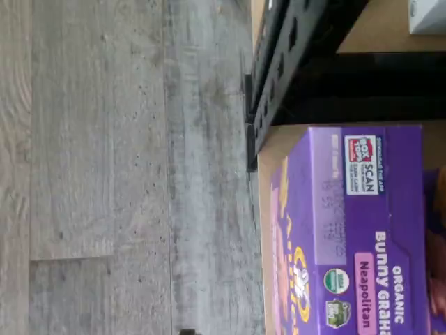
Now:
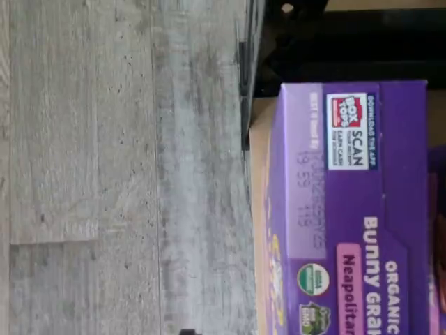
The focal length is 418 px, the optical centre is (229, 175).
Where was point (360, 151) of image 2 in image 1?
[371, 180]
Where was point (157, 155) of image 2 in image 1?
[168, 176]
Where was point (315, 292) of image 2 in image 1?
[338, 291]
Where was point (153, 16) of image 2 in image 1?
[166, 49]
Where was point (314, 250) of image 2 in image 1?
[337, 258]
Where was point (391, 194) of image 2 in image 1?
[396, 214]
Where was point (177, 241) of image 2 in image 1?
[187, 257]
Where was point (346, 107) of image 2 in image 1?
[360, 146]
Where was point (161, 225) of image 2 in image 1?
[172, 242]
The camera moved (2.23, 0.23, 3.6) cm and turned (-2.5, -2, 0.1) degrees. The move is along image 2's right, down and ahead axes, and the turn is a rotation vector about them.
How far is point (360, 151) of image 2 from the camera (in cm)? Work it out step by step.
Match in image 1: (371, 180)
Lens distortion: small
Corrected for the turn = (371, 180) rotated by (2.5, 2, -0.1) degrees = (388, 161)
Disparity in x = 388 − 360 = 28 px
Pixels from centre = 388 − 229 = 159 px
Depth = (focal length × move right − pixels from centre × move ahead) ÷ disparity = (418 × 2.23 − 159 × 3.6) ÷ 28 = (932.14 − 572.4) ÷ 28 = 359.74 ÷ 28 = 12.8 cm
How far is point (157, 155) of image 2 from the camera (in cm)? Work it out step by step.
Match in image 1: (168, 176)
Lens distortion: small
Corrected for the turn = (168, 176) rotated by (2.5, 2, -0.1) degrees = (183, 158)
Disparity in x = 183 − 157 = 26 px
Pixels from centre = 183 − 229 = -46 px
Depth = (focal length × move right − pixels from centre × move ahead) ÷ disparity = (418 × 2.23 − (-46) × 3.6) ÷ 26 = (932.14 − (-165.6)) ÷ 26 = 1097.74 ÷ 26 = 42.2 cm
